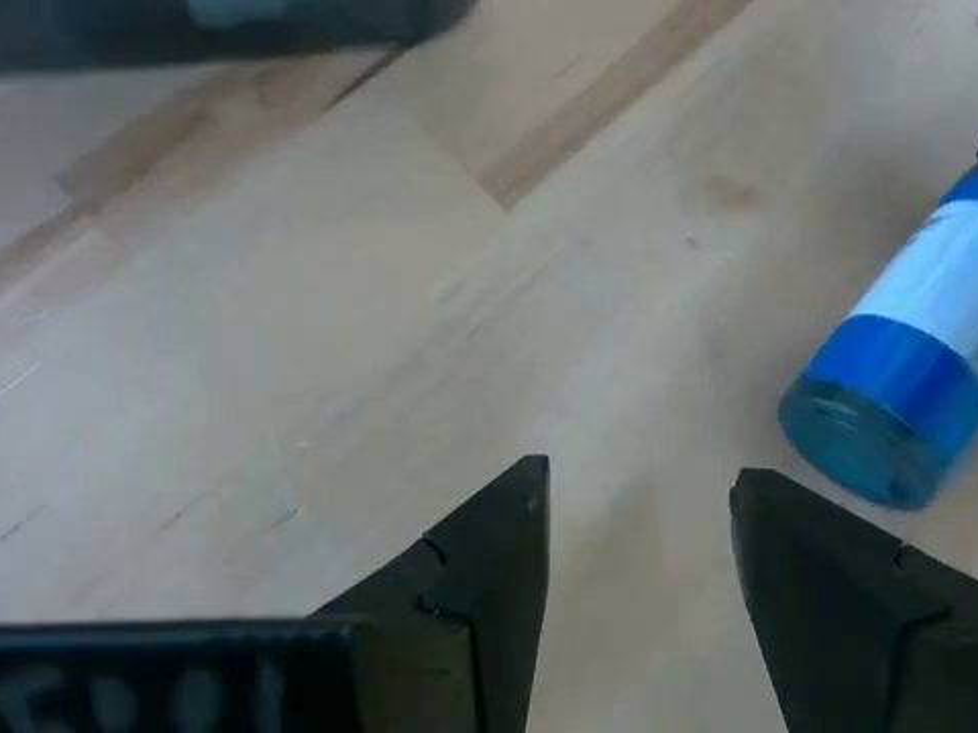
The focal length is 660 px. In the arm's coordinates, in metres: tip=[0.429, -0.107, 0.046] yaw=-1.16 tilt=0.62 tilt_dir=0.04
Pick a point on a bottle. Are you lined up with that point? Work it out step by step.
Bottle: at (895, 398)
Spot straight below the gripper: (597, 496)
Gap right in the image ≈ 0.047 m
Gap up in the image ≈ 0.016 m
Image right, in the arm's axes = (cos(yaw), sin(yaw)) = (cos(-1.16), sin(-1.16)) = (0.399, -0.917)
Image up, in the arm's axes = (-sin(yaw), cos(yaw)) = (0.917, 0.399)
Move = gap right * image right + gap up * image up = 0.047 * (0.399, -0.917) + 0.016 * (0.917, 0.399) = (0.033, -0.037) m
New position = tip + move = (0.429, -0.107) + (0.033, -0.037) = (0.462, -0.144) m
Distance to move = sqrt(0.033^2 + (-0.037)^2) = 0.050 m
Lined up (within 0.02 m)? 0.050 >= 0.02, so no
